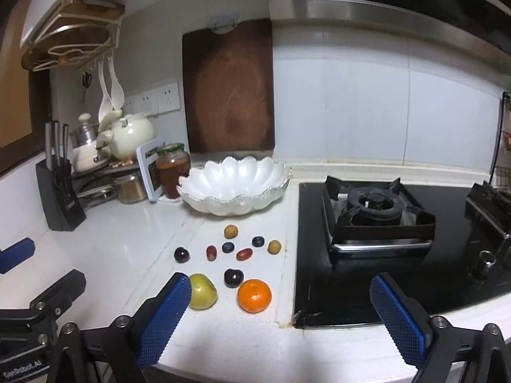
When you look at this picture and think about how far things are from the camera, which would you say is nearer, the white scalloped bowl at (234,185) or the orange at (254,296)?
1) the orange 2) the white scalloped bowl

1) the orange

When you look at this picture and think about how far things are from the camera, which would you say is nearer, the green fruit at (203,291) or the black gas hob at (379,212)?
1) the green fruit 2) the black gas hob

1) the green fruit

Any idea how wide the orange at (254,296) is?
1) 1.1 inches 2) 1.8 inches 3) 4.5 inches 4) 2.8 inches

2) 1.8 inches

